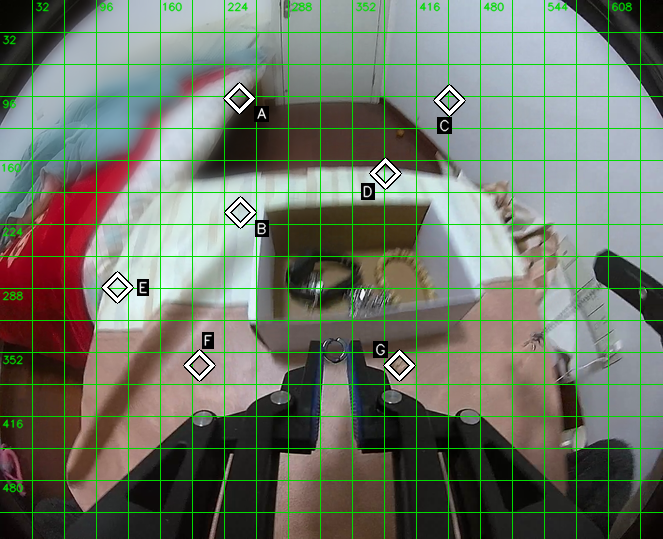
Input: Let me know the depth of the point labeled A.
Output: Around 84.2 centimeters.
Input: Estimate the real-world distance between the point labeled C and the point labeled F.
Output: Around 151.9 centimeters.
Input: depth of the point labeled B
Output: Around 32.0 centimeters.
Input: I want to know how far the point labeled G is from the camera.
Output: Around 22.0 centimeters.
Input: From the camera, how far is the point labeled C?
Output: Around 100.7 centimeters.
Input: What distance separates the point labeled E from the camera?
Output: Around 24.3 centimeters.
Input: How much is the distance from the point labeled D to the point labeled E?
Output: Around 44.1 centimeters.
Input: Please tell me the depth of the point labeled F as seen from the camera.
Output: Around 20.9 centimeters.
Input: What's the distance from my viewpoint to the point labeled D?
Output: Around 39.0 centimeters.
